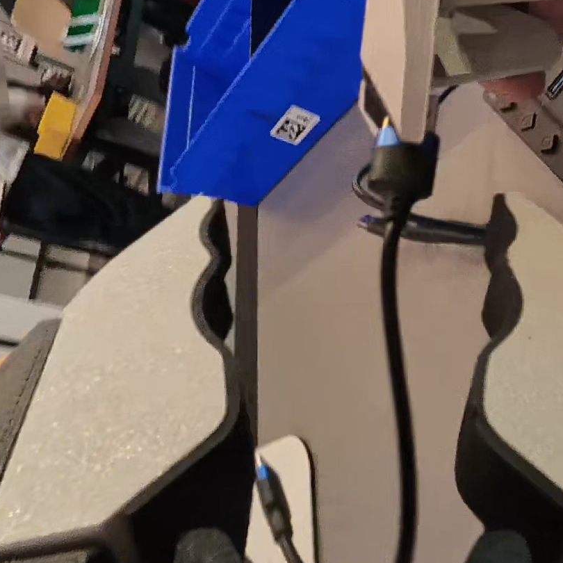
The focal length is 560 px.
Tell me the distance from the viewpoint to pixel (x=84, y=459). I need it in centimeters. 7.4 centimeters
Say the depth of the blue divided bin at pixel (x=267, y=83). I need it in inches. 17.6 inches
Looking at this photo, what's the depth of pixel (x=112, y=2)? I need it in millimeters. 2464 millimeters
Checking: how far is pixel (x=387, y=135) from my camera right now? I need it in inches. 4.9 inches
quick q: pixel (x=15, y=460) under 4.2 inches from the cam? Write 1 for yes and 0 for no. 1
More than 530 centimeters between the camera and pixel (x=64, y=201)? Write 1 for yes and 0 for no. 0
